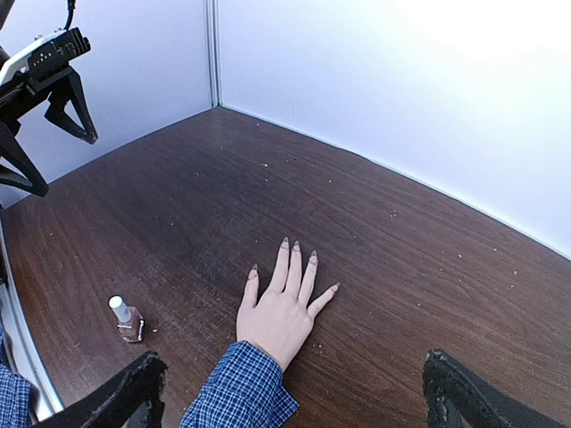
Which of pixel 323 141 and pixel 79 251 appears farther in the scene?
pixel 323 141

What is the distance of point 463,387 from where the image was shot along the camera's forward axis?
0.066m

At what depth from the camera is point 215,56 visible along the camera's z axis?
2.759 feet

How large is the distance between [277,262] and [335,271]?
0.087 meters

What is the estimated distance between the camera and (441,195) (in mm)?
569

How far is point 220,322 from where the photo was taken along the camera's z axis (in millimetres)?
345

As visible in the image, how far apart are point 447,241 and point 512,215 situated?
204 millimetres

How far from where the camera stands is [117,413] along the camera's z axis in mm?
61

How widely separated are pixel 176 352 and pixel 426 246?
39.8 cm

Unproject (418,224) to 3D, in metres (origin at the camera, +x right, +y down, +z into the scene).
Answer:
(0.226, 0.021, 0.498)

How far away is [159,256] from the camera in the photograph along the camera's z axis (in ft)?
1.383

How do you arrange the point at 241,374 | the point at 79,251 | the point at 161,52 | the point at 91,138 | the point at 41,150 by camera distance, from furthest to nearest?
the point at 161,52 → the point at 41,150 → the point at 79,251 → the point at 91,138 → the point at 241,374

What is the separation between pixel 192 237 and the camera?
1.492 ft

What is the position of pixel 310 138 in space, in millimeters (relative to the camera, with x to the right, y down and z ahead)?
(52, -181, 734)

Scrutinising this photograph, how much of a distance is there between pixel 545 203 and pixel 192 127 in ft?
2.844

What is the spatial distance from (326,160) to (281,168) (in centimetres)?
10.5

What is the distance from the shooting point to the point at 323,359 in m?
0.313

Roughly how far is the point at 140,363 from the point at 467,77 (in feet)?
2.030

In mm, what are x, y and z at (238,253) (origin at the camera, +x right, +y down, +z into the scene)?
(-74, 61, 435)

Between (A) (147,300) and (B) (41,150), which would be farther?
(B) (41,150)

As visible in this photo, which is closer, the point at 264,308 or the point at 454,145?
the point at 264,308

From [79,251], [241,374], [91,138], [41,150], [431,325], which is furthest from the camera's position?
[41,150]

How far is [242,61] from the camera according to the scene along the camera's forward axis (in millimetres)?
797

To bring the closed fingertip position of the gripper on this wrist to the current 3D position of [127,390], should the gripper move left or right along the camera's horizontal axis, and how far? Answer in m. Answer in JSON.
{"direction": "left", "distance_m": 0.048}

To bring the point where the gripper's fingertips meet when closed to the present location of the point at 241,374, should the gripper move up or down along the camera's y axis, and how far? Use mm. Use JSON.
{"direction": "down", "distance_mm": 93}

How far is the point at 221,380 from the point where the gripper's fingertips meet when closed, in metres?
0.185

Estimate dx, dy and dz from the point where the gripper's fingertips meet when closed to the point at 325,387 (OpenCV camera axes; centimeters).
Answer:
(3.6, 13.4, 19.5)
